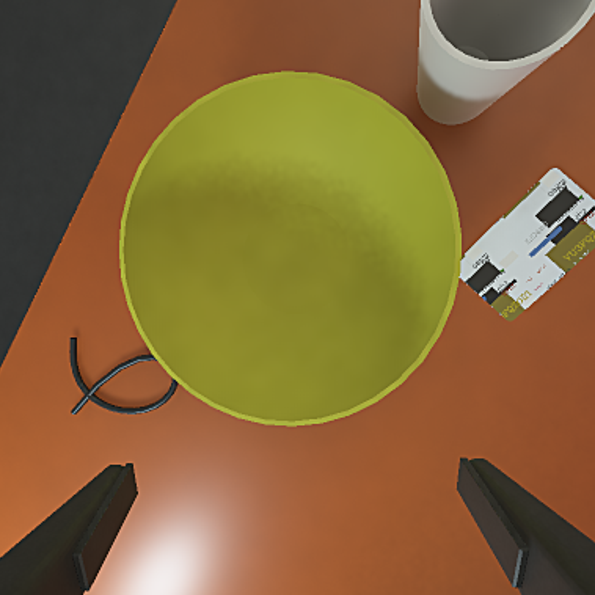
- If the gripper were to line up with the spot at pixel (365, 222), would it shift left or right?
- Right.
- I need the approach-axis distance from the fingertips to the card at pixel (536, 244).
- Approximately 151 mm.
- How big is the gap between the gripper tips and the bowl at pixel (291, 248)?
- Approximately 186 mm.
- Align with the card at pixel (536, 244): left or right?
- Right.
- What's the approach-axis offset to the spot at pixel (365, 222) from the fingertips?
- Approximately 168 mm.
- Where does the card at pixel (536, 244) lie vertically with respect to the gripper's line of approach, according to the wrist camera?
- 56 mm up.
